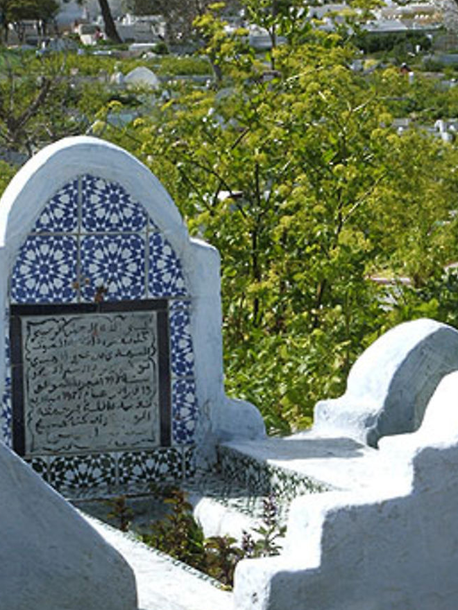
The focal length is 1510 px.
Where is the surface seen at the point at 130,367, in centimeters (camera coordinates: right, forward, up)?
(-34, 519, -21)

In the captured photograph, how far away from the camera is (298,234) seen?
7.69m

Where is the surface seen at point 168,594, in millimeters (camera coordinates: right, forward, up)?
(-155, 3840, -739)

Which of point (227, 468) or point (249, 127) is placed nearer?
point (227, 468)

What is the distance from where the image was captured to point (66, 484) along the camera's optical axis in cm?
511

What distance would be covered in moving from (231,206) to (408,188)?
1.00 metres

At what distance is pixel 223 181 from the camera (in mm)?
7787

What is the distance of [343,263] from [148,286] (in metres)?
1.90

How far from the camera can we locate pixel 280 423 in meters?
6.12

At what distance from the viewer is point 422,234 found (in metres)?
8.73

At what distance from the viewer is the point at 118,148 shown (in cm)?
526

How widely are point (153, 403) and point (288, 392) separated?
114cm

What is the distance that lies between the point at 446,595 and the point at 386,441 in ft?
1.30

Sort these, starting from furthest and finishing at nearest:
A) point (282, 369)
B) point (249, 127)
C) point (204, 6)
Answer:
point (204, 6) > point (249, 127) > point (282, 369)

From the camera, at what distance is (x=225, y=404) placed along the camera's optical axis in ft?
17.5

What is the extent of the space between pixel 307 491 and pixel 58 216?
1.32 metres

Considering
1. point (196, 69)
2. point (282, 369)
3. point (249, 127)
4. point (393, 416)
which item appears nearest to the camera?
point (393, 416)

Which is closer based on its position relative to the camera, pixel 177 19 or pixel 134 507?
pixel 134 507

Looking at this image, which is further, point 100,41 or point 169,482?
point 100,41

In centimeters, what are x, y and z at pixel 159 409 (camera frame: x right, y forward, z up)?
(-24, 523, -36)

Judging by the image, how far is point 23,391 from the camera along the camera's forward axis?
5.06 meters

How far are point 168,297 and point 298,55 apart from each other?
3.56 meters

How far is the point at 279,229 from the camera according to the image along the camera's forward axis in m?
7.49
